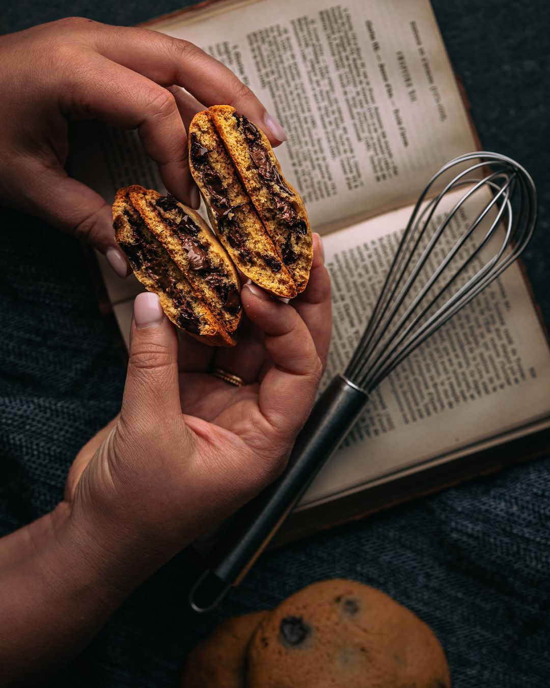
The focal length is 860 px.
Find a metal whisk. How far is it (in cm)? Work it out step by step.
Position in the image: (392, 334)
Edges: (196, 609), (516, 162)
Size in the image = sqrt((516 - 196)**2 + (609 - 162)**2) = 550 px
True size ~ 25.0 cm
Depth = focal length * true size / size in the image = 860 * 25.0 / 550 = 39.1 cm
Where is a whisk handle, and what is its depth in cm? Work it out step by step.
Position in the image: (280, 493)
Edges: (195, 609), (354, 386)
Size in the image = sqrt((354 - 195)**2 + (609 - 386)**2) = 274 px
True size ~ 12.1 cm
Depth = focal length * true size / size in the image = 860 * 12.1 / 274 = 38.0 cm
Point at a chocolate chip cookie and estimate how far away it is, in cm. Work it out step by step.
Position in the image: (251, 200)
Edges: (207, 111), (295, 295)
Size in the image = sqrt((295 - 207)**2 + (295 - 111)**2) = 204 px
True size ~ 7.7 cm
Depth = focal length * true size / size in the image = 860 * 7.7 / 204 = 32.5 cm
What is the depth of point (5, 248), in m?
0.396
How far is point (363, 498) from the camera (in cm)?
40.9
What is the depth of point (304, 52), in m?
0.401
